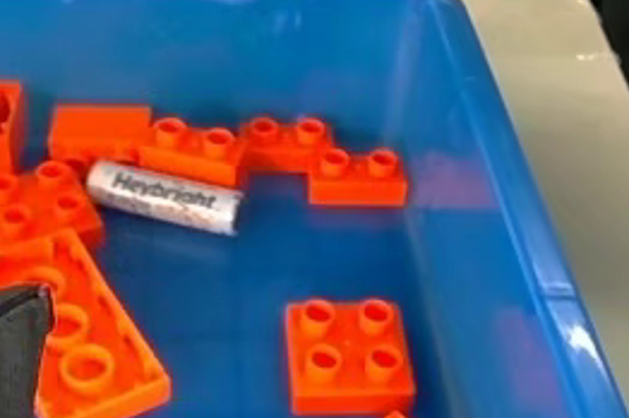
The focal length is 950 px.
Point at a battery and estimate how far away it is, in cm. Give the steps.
Location: (126, 188)
Opposite edges: (87, 179), (237, 214)
Size in the image = √((237 - 87)² + (214 - 179)²) = 154 px
Physical size ≈ 4.6 cm
Depth = focal length × physical size / size in the image = 950 × 4.6 / 154 = 28.4 cm
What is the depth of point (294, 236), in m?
0.28
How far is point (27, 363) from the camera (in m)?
0.09
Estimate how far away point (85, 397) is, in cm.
22.1
